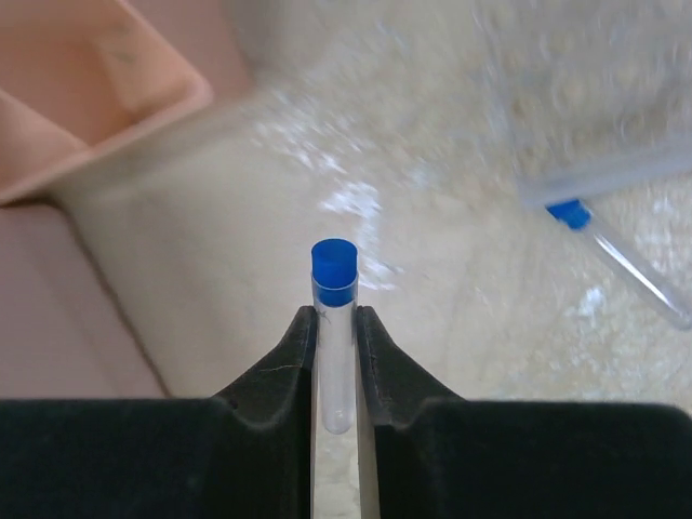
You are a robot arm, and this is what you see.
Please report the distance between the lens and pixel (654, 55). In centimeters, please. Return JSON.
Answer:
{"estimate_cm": 18.5}
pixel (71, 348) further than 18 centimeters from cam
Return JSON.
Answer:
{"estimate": true}
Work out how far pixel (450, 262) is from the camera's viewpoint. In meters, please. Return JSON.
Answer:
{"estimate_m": 0.239}
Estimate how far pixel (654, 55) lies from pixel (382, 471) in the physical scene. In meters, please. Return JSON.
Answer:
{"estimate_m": 0.206}
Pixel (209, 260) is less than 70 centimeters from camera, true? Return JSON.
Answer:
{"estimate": true}
